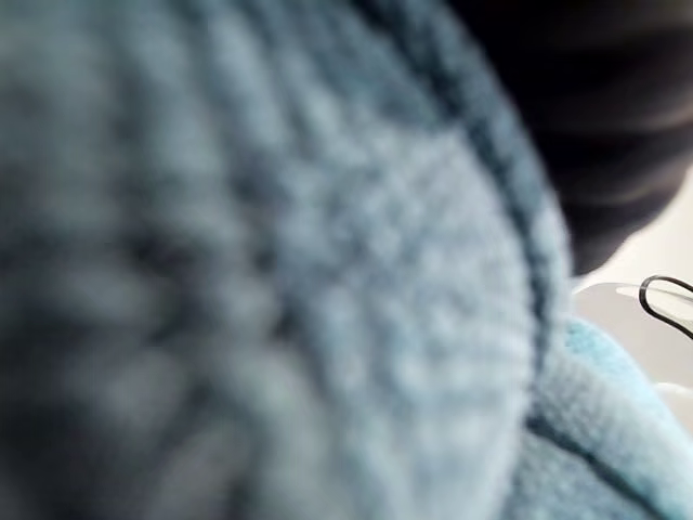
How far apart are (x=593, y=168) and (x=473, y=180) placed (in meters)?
0.031

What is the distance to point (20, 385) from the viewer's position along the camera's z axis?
0.072ft

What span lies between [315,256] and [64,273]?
0.020 meters

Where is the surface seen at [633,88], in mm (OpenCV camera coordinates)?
(70, -46, 82)

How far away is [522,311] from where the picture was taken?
0.210 feet

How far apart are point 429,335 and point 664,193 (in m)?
0.072

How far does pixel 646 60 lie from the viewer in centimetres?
7.9

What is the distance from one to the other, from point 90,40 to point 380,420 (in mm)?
68

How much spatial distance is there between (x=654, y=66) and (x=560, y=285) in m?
0.063

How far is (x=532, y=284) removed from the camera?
0.066 m

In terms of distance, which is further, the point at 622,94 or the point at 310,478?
the point at 622,94

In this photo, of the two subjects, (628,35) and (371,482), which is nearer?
(371,482)

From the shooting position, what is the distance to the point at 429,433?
0.219ft

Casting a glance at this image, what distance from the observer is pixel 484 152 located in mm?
62

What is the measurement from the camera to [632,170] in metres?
0.070

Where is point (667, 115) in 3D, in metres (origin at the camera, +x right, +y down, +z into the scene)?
(0.084, -0.042, 0.088)

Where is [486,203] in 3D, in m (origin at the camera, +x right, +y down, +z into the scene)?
(0.025, -0.013, 0.063)

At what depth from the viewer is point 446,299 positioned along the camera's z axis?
5.5 cm

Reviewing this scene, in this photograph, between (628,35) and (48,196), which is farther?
(628,35)

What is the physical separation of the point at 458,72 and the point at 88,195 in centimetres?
8.2

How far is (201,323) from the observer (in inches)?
1.09
